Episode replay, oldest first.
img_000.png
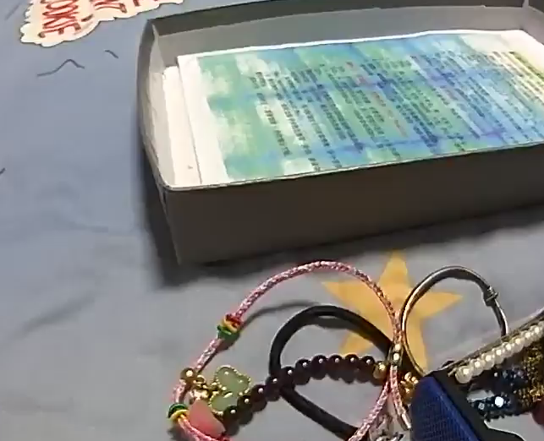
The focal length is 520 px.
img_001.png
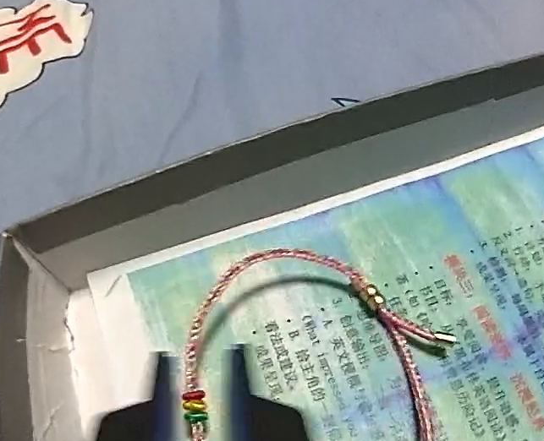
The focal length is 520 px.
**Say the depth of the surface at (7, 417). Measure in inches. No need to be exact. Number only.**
4

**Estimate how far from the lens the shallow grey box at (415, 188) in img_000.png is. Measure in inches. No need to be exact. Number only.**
7

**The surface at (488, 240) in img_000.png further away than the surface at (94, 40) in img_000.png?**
nope

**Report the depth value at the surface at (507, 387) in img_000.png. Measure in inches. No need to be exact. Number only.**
7

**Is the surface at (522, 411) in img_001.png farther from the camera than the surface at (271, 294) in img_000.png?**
nope

